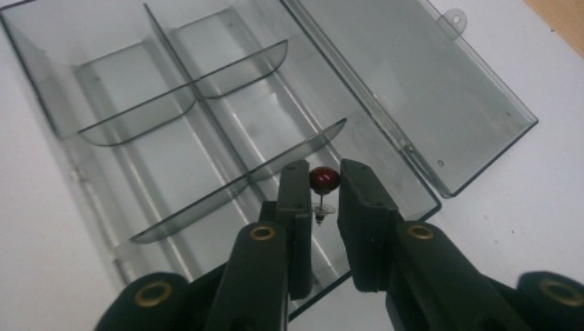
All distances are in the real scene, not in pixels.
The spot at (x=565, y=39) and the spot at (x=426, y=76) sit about 14 centimetres from each other.
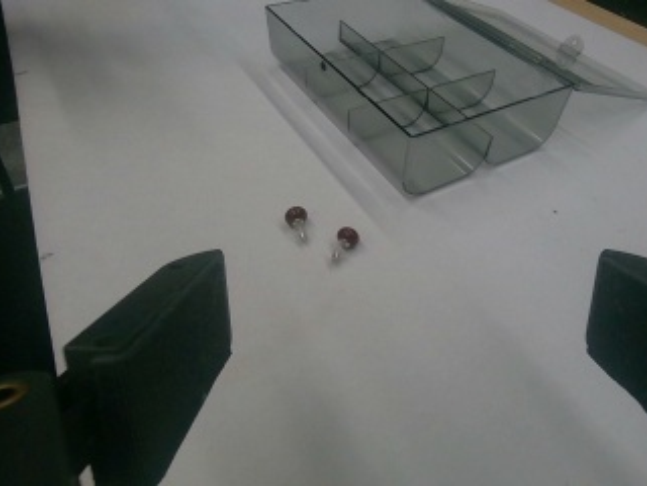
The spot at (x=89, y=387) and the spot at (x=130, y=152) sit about 24 centimetres from each other.
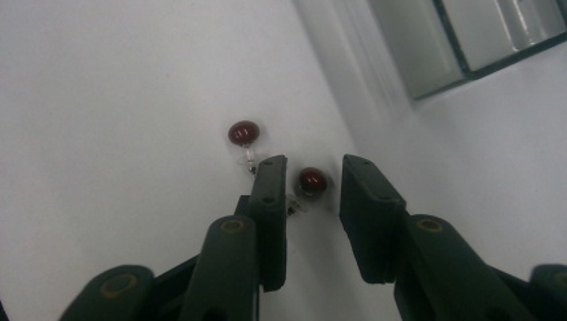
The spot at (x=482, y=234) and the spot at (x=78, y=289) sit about 16 centimetres from each other.
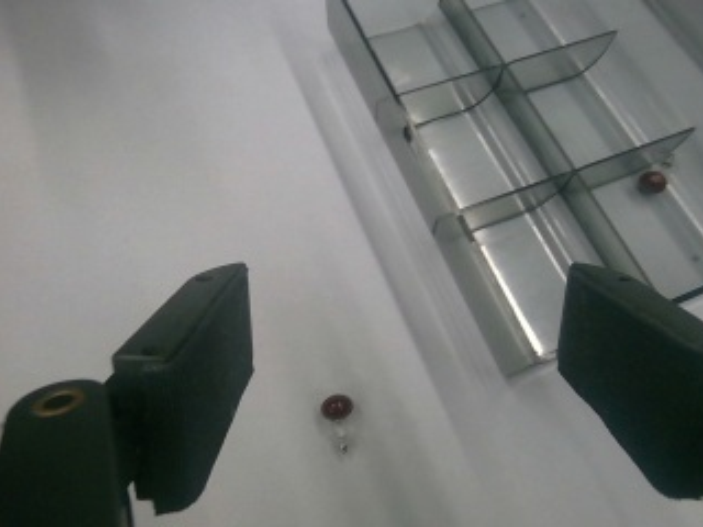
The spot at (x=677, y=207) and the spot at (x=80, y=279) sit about 26 centimetres from each other.
